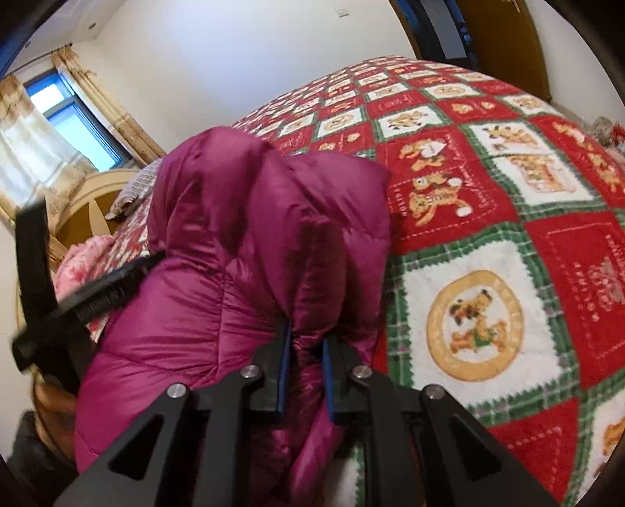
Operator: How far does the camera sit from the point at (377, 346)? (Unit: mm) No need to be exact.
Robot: 116
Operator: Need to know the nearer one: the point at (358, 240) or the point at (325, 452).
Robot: point at (325, 452)
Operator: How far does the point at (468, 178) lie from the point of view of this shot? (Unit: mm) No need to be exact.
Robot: 145
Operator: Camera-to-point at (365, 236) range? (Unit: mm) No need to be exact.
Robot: 128
